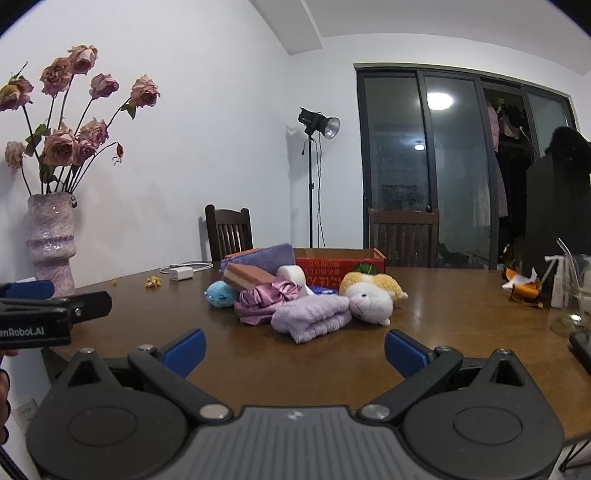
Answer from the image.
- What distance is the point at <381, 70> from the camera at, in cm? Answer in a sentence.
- The distance between the lens and the point at <381, 70> is 193 cm.
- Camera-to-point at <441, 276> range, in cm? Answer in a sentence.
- The point at <441, 276> has a depth from the camera of 67 cm.
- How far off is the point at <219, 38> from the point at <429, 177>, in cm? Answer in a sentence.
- The distance of the point at <429, 177> from the point at <219, 38> is about 185 cm.
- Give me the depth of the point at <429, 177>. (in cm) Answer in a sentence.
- The camera sees the point at <429, 177> at a depth of 199 cm.
